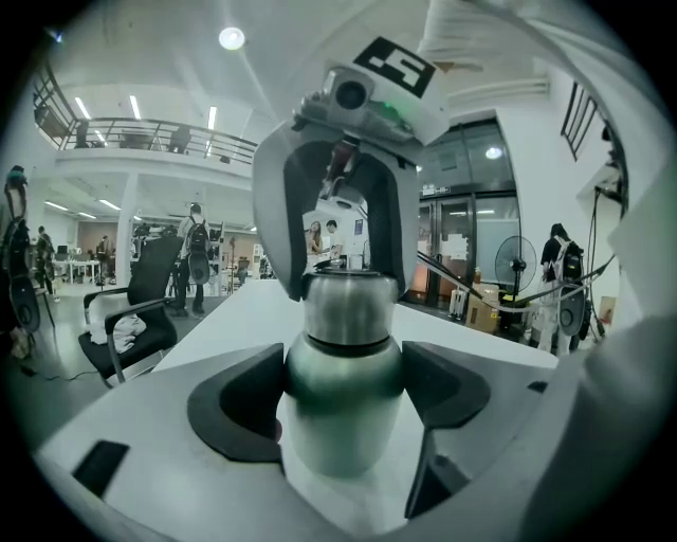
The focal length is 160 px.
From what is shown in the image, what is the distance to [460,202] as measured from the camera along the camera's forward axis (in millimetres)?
2882

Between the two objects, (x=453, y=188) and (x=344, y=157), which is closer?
(x=344, y=157)

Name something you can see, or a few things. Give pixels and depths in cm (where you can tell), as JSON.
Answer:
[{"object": "standing fan", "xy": [514, 258]}, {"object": "office chair", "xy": [131, 308]}, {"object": "steel travel cup", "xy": [341, 366], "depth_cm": 6.6}]

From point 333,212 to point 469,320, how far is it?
4.387 metres

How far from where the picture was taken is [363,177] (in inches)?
3.93

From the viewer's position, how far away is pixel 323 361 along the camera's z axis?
6.7 centimetres

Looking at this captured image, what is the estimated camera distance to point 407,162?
0.299 feet

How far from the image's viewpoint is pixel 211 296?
293.0 cm

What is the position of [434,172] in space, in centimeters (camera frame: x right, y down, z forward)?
(221.3, -234.2, 318.5)

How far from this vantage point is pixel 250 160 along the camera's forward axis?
306.0 centimetres

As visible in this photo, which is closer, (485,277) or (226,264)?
(485,277)

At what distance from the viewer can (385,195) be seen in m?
0.091

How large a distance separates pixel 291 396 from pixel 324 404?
0.078 ft

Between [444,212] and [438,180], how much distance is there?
79.8 cm

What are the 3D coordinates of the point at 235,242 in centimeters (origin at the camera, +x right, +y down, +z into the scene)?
(-270.6, -66.2, 357.2)

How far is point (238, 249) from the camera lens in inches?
143.32

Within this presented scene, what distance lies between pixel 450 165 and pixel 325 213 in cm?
354.9

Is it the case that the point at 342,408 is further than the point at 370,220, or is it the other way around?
the point at 370,220
